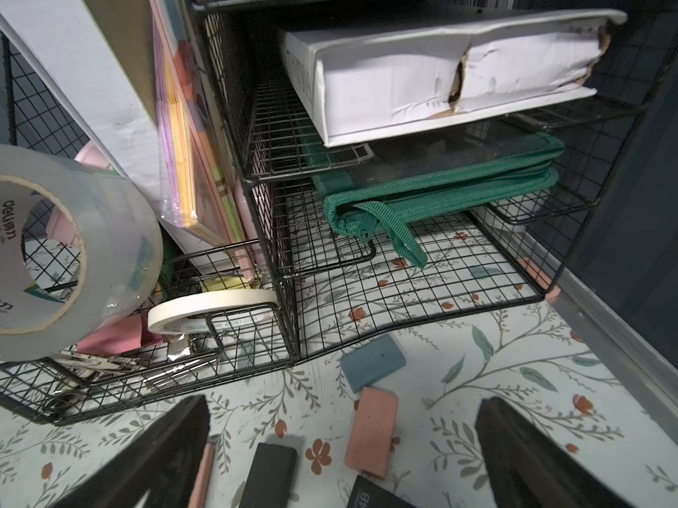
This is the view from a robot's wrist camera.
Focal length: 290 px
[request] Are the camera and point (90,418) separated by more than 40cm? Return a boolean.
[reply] false
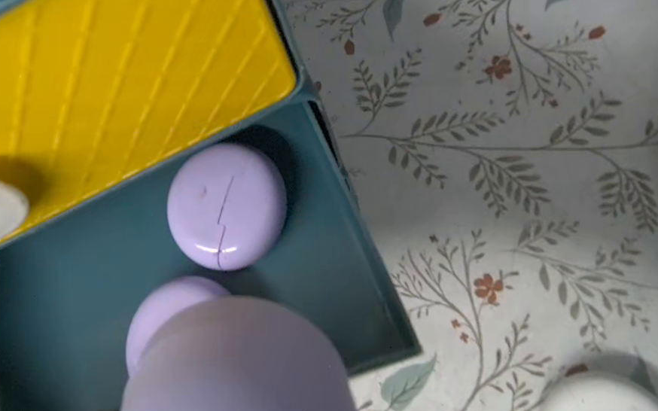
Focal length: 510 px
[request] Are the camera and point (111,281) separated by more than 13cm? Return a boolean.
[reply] true
